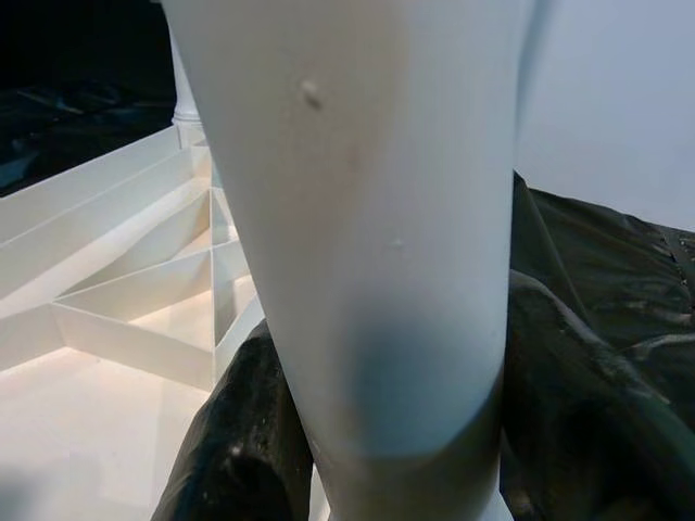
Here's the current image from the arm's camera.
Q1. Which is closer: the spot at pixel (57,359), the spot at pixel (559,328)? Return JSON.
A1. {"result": "spot at pixel (559,328)"}

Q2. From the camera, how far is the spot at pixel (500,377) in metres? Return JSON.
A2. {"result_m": 0.064}

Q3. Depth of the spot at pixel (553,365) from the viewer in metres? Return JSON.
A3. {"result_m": 0.058}

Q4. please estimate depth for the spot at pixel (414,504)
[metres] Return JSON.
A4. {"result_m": 0.067}

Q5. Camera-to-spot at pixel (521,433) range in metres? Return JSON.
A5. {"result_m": 0.062}

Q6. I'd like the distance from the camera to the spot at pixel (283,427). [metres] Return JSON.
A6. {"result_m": 0.060}

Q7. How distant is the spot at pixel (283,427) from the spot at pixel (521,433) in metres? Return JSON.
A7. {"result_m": 0.033}

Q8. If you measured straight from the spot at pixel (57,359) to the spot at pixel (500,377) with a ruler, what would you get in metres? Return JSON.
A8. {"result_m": 0.259}

